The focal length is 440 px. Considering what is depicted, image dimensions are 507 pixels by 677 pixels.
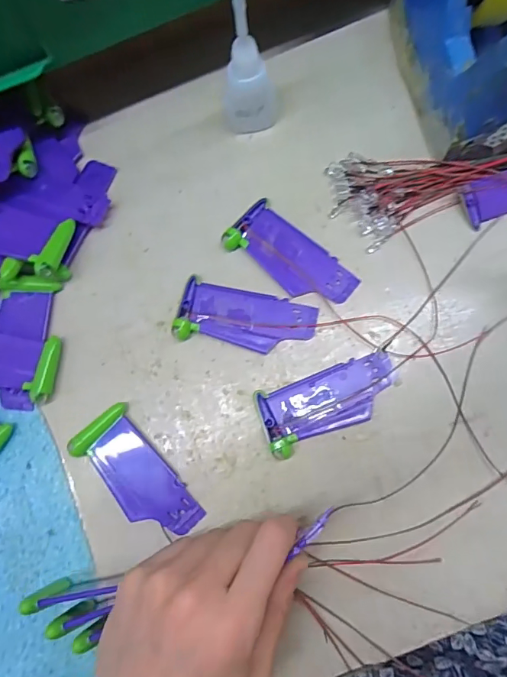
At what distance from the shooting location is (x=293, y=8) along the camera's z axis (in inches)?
15.94

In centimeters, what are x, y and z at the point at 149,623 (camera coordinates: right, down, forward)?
(-4.6, 12.6, 19.6)

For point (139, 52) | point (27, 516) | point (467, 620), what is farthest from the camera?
point (139, 52)

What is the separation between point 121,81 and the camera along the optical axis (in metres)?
0.32

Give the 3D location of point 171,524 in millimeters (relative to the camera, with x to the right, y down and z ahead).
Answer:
(-50, 114, 272)

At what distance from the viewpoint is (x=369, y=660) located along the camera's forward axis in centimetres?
25.2

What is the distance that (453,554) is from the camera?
10.25 inches

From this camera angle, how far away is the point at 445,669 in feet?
1.08

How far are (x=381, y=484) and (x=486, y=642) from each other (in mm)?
203

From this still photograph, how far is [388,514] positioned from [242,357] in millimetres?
132

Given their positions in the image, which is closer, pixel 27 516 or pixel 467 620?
pixel 467 620

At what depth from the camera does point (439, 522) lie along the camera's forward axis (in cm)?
26.5

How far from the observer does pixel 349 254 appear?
0.981 feet

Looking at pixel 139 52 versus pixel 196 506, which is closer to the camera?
pixel 196 506

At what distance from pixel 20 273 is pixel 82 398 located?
9.3 centimetres

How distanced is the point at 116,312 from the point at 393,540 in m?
0.23

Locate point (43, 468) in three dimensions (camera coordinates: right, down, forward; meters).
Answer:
(-0.136, 0.084, 0.286)

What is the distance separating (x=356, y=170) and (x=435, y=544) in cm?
24.6

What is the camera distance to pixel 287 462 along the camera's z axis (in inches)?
10.93

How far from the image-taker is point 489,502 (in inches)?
10.40

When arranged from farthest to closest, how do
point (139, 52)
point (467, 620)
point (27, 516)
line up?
point (139, 52)
point (27, 516)
point (467, 620)

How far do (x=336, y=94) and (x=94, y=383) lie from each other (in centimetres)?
27.1

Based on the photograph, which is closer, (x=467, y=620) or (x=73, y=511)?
(x=467, y=620)
